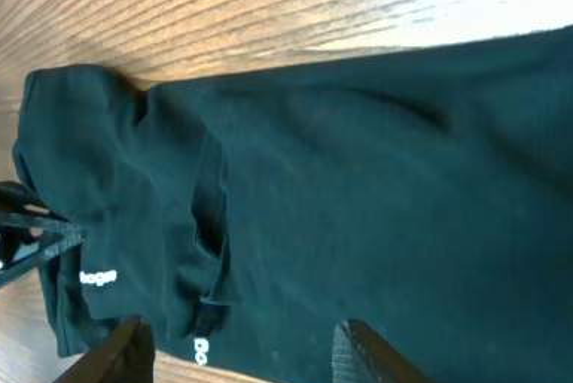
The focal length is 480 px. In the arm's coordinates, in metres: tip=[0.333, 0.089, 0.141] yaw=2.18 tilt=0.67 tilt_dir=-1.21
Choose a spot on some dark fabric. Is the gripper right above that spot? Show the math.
Dark fabric: at (413, 191)
Going straight down, the gripper lands at: (444, 180)
Offset right in the image ≈ -0.012 m
Offset up in the image ≈ -0.007 m
Image right, in the arm's axes = (cos(yaw), sin(yaw)) = (cos(2.18), sin(2.18)) = (-0.572, 0.820)
Image up, in the arm's axes = (-sin(yaw), cos(yaw)) = (-0.820, -0.572)
Move = offset right * image right + offset up * image up = -0.012 * (-0.572, 0.820) + (-0.007) * (-0.820, -0.572) = (0.013, -0.006) m
New position = tip + move = (0.333, 0.089) + (0.013, -0.006) = (0.346, 0.083) m
Length of the move = sqrt(0.013^2 + (-0.006)^2) = 0.014 m
Lined up (within 0.02 m)? 0.014 < 0.02, so yes
